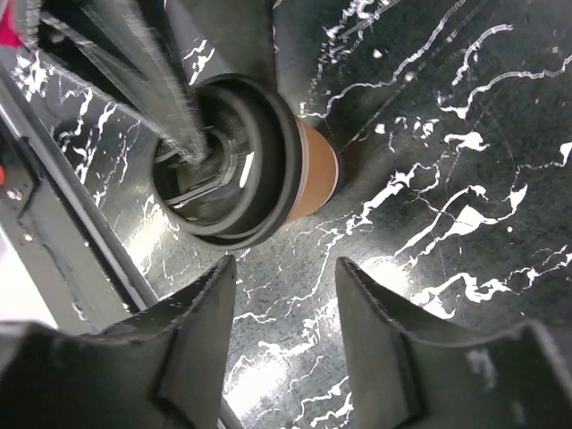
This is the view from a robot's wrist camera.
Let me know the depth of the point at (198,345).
approximately 8.7 centimeters

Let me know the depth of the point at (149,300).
approximately 35.2 centimeters

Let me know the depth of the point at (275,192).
approximately 16.7 centimeters

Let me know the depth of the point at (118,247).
approximately 36.6 centimeters

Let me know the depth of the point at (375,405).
approximately 8.2 centimeters

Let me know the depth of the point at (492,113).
approximately 20.2 centimeters

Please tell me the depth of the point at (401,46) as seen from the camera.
approximately 22.2 centimeters

